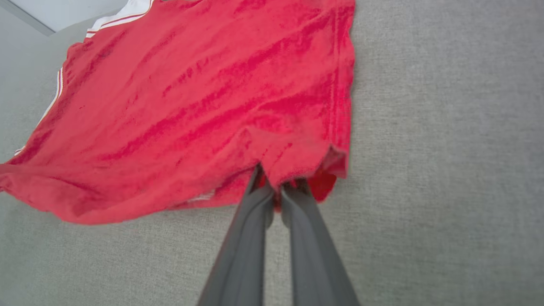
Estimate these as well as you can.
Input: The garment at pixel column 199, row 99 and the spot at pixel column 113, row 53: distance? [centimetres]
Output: 20.4 cm.
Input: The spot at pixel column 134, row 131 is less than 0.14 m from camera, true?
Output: Nope.
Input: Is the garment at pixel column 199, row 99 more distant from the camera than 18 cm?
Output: Yep.
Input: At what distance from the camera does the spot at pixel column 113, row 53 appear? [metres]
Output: 0.331 m.
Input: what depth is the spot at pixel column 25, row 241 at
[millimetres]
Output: 271 mm.
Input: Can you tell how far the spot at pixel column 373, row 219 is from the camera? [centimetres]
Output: 15.7 cm.
